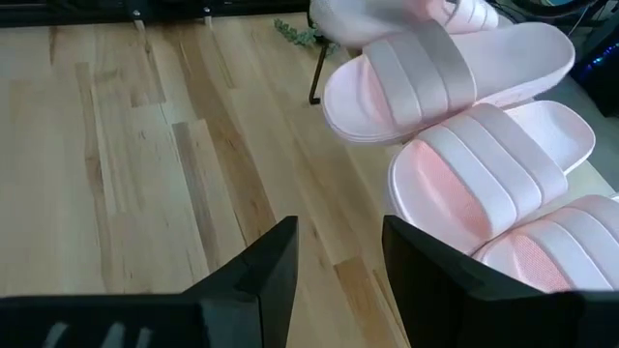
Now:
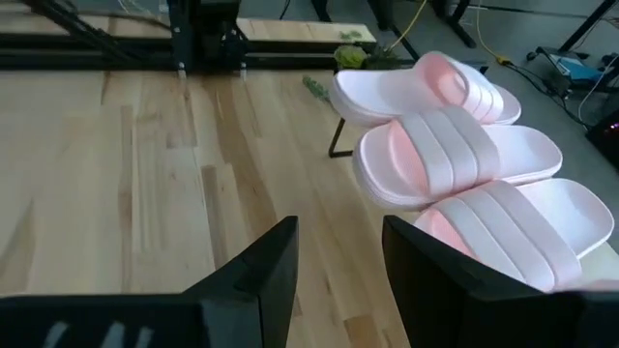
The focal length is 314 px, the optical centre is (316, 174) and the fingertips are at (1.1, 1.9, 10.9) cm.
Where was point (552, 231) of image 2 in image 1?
[539, 150]
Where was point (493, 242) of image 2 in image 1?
[482, 167]
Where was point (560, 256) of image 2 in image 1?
[547, 175]
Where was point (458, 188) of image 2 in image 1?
[429, 118]
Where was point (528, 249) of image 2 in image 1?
[517, 171]
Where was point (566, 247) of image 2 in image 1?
[552, 164]
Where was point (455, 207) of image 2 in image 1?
[440, 135]
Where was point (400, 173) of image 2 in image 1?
[370, 113]
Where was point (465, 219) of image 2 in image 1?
[452, 148]
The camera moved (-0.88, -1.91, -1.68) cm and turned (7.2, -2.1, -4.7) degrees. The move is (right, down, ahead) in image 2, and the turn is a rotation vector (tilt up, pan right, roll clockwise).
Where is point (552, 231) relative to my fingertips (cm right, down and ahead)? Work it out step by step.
In image 1: (539, 150)
Lens distortion: small
Corrected for the turn = (539, 150) rotated by (-7.2, 2.1, 4.7) degrees = (557, 209)
Shift in y = 209 - 231 = -22 px
Pixels from centre = 209 - 174 = 35 px
Depth = (focal length · move down - pixels from centre · move ahead) / shift = (314 · (-1.91) - 35 · (-1.68)) / (-22) = (-599.74 - (-58.8)) / (-22) = -540.94 / (-22) = 24.6 cm
Right of the camera ≈ 18.7 cm
Down from the camera ≈ 4.5 cm
From the fingertips = (right, down, depth) - fingertips = (18.7, 4.5, 24.6) - (1.1, 1.9, 10.9) = (17.6, 2.6, 13.7) cm
Would the fingertips close on that exact spot? no
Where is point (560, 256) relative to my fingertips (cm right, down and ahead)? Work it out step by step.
In image 1: (547, 175)
Lens distortion: small, but the shift is too small to rely on once the turn is undone
Depth by eye ≈ 22.6 cm
Right of the camera ≈ 17.8 cm
Down from the camera ≈ 6.0 cm
From the fingertips = (right, down, depth) - fingertips = (17.8, 6.0, 22.6) - (1.1, 1.9, 10.9) = (16.7, 4.1, 11.7) cm
Would the fingertips close on that exact spot? no
